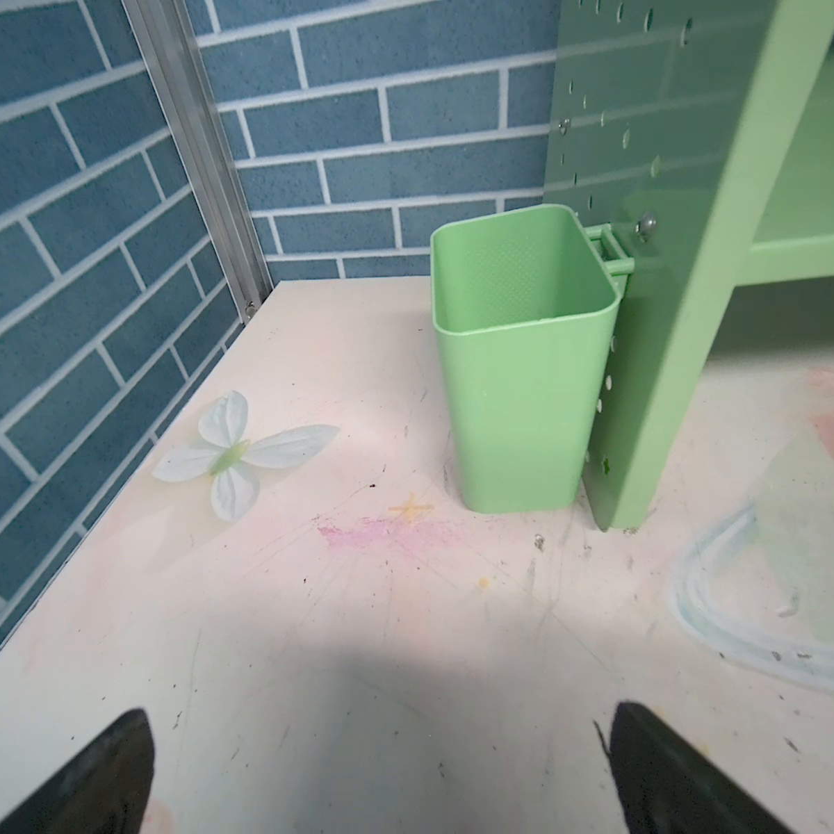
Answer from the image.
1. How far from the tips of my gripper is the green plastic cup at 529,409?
Approximately 12.2 centimetres.
